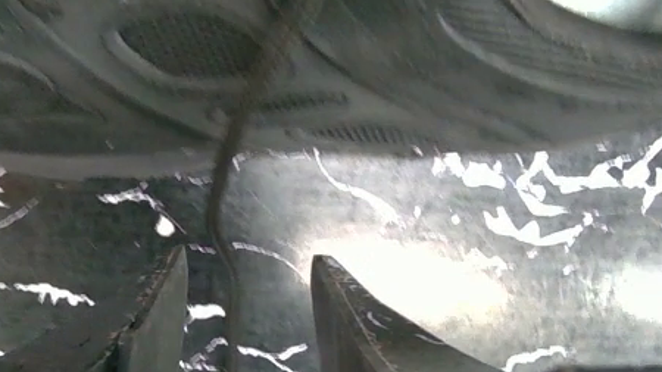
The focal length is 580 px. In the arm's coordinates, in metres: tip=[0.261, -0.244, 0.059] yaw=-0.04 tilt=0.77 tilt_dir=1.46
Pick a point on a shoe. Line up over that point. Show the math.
Shoe: at (169, 41)
Where the gripper would land: (244, 237)
Offset right in the picture ≈ -0.018 m
Offset up in the picture ≈ 0.051 m
Picture right, in the arm's axes = (cos(yaw), sin(yaw)) = (cos(-0.04), sin(-0.04)) = (0.999, -0.040)
Picture up, in the arm's axes = (-sin(yaw), cos(yaw)) = (0.040, 0.999)
Move = offset right · picture right + offset up · picture up = -0.018 · (0.999, -0.040) + 0.051 · (0.040, 0.999) = (-0.016, 0.052) m
Target = tip + move = (0.261, -0.244) + (-0.016, 0.052) = (0.245, -0.192) m
Distance to move = √((-0.016)² + 0.052²) = 0.054 m
Lined up to begin with (within 0.02 m)? 0.054 ≥ 0.02, so no
